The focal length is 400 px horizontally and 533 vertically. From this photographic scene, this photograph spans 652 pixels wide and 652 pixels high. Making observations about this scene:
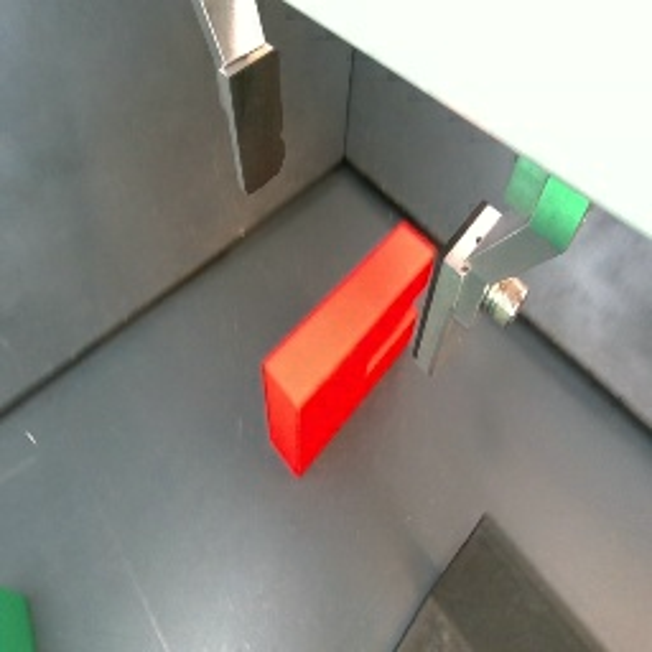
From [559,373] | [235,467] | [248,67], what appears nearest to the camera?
[248,67]

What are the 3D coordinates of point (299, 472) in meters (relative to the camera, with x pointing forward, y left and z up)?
(0.212, 0.010, -0.059)

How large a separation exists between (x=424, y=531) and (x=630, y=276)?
16.9 centimetres

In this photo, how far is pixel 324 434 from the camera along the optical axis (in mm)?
214

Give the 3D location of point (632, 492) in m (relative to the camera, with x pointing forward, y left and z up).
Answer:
(0.221, -0.177, -0.070)

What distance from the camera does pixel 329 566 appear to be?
198mm

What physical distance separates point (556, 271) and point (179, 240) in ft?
0.810

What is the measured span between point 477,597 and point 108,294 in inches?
9.33

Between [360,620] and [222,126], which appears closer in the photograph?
[360,620]

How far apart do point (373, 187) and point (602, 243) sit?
164mm

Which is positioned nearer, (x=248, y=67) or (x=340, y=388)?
(x=248, y=67)

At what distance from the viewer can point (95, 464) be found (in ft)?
0.708

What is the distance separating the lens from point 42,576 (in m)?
0.190

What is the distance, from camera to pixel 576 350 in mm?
247

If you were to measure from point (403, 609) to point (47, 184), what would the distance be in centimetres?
25.7

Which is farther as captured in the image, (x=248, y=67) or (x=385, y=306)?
(x=385, y=306)

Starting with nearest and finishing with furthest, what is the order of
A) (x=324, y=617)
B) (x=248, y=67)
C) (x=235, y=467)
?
(x=248, y=67), (x=324, y=617), (x=235, y=467)

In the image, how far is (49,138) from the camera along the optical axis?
0.223 metres

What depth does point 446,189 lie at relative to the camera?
11.42 inches

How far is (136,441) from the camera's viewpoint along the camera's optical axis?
22.2cm

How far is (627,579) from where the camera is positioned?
7.88 inches

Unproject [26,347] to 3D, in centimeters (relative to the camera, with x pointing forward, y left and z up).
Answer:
(22.4, 16.6, -0.9)

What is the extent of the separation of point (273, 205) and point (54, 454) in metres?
0.185
